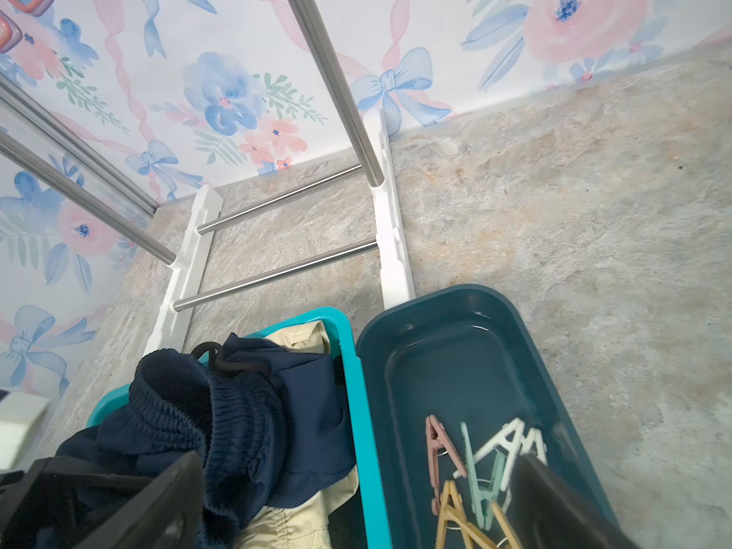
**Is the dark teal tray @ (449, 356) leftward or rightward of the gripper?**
Right

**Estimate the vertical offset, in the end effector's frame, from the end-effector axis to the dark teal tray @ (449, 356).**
138 mm down

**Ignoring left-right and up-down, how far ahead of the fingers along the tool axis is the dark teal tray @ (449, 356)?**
About 230 mm

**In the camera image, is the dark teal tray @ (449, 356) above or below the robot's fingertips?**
Above

